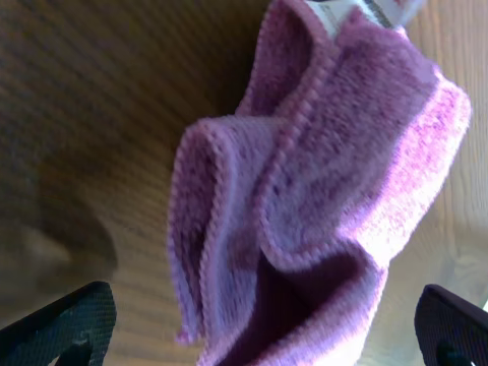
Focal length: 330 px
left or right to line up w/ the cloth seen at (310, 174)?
Right.
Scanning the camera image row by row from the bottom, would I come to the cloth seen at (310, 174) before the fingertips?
No.
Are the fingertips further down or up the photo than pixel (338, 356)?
Up.
